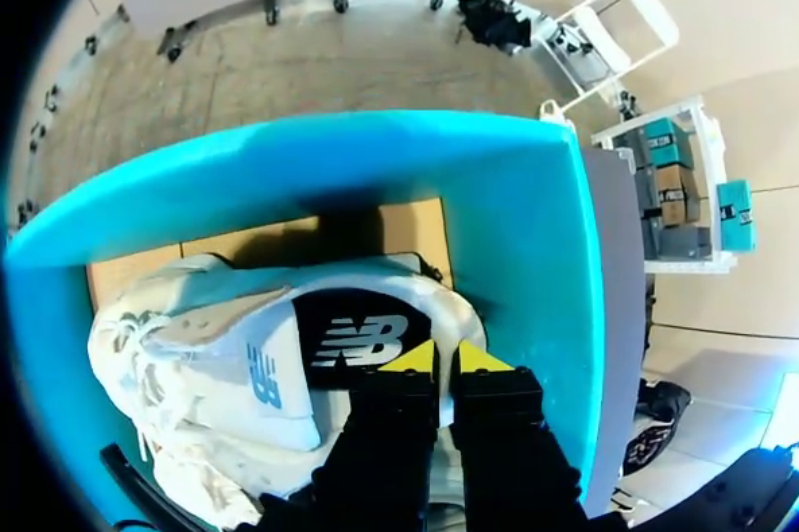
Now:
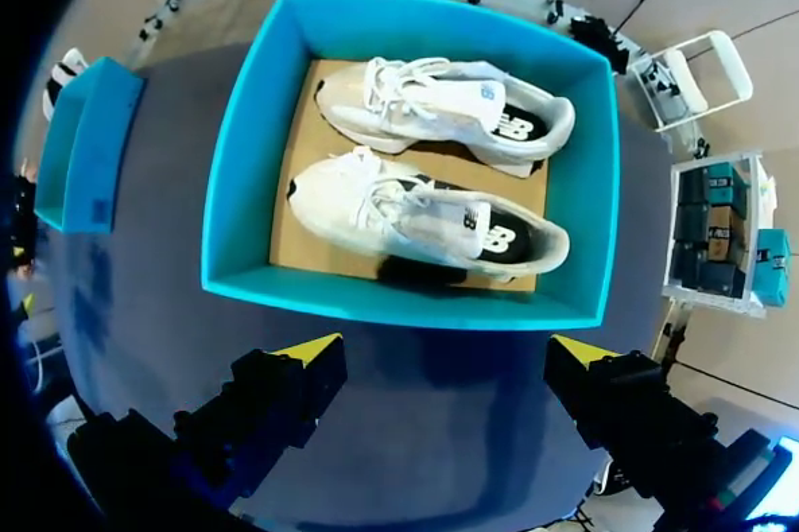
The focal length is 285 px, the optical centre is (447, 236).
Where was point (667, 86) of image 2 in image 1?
[578, 47]
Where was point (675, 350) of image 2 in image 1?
[650, 313]
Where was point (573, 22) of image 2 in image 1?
[460, 1]
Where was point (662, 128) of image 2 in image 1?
[581, 97]
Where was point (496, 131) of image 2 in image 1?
[339, 363]
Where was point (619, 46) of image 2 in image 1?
[518, 17]
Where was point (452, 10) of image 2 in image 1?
[94, 209]
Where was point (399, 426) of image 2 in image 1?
out of view
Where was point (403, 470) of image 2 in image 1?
out of view
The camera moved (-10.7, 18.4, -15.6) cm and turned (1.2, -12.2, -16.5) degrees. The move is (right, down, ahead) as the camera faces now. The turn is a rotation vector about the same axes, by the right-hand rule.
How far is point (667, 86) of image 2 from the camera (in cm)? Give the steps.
Match in image 1: (578, 47)
Lens distortion: too large to triangulate
Depth ≈ 139.1 cm
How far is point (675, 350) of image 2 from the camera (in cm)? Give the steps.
Match in image 1: (650, 313)
Lens distortion: too large to triangulate
Depth ≈ 136.9 cm
